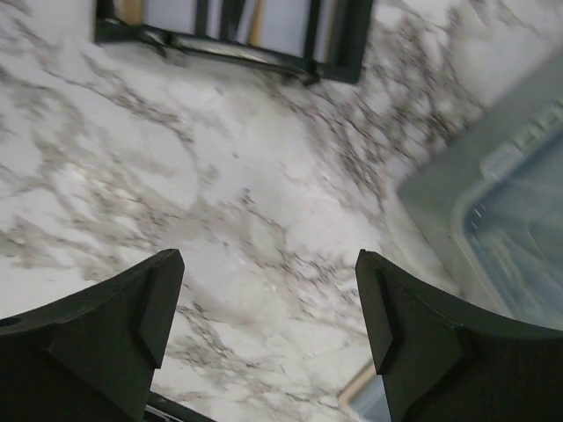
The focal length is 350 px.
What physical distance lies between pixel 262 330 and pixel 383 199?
0.589 ft

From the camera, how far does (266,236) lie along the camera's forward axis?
327 mm

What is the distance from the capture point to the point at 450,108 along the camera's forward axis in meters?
0.33

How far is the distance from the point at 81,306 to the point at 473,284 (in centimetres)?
33.9

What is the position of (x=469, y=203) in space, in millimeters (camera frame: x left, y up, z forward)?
(-122, 8, 227)

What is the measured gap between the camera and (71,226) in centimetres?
29.1

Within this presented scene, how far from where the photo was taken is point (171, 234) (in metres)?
0.31

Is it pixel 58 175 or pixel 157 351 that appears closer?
pixel 157 351

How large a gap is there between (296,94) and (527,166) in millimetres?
181

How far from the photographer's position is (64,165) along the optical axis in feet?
0.91

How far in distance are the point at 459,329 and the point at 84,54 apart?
306mm

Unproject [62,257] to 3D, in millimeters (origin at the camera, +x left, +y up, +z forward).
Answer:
(193, -36, 296)

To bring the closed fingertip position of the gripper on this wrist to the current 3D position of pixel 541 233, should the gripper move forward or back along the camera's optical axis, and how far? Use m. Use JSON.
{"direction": "forward", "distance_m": 0.044}

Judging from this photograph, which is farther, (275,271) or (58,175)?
(275,271)

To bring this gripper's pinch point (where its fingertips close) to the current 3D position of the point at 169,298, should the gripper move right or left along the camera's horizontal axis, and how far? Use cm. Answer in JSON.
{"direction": "left", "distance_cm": 3.8}

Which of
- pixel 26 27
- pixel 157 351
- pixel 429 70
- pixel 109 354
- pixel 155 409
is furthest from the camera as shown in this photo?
pixel 155 409

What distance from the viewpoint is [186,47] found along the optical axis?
206mm

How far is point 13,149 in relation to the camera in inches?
10.55

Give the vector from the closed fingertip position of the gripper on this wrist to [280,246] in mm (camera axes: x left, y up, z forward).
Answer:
(-3, -11, 183)

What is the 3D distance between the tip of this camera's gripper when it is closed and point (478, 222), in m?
0.16

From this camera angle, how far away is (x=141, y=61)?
0.27 metres

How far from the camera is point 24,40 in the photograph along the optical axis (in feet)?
0.82

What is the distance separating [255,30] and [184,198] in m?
0.15

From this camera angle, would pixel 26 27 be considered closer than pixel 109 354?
No

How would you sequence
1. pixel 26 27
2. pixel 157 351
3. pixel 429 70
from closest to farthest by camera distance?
pixel 157 351 → pixel 26 27 → pixel 429 70

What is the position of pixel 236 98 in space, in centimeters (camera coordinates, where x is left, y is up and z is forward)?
(4.1, 9.8, 29.0)

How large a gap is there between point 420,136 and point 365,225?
0.10 m
